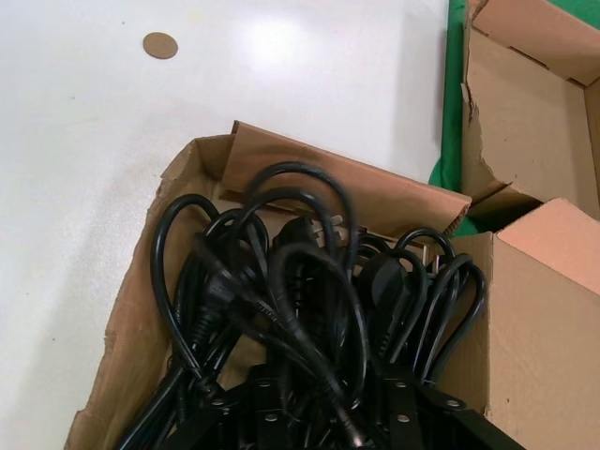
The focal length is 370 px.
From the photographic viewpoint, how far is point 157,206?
0.206 meters

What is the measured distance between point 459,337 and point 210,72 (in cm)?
27.0

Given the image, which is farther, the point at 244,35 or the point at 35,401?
the point at 244,35

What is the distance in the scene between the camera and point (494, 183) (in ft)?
0.903

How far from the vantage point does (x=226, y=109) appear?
28.9 centimetres

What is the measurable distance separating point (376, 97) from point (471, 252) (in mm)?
165

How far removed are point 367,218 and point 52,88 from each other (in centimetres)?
24.0

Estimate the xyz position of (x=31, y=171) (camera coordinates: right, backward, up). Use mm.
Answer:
(-172, -230, 36)

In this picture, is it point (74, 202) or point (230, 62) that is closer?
point (74, 202)

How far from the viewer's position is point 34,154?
0.768 ft

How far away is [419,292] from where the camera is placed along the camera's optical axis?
0.746ft

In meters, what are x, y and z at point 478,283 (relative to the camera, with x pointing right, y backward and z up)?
(0.120, -0.249, -0.038)

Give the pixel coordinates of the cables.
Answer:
[300, 272]

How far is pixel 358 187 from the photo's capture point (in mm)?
251

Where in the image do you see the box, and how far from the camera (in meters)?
(141, 318), 0.194 meters

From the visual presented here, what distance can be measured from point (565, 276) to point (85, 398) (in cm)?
36.3

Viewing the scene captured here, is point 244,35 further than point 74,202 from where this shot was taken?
Yes

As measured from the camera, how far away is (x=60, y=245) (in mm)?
221

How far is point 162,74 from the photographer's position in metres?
0.282
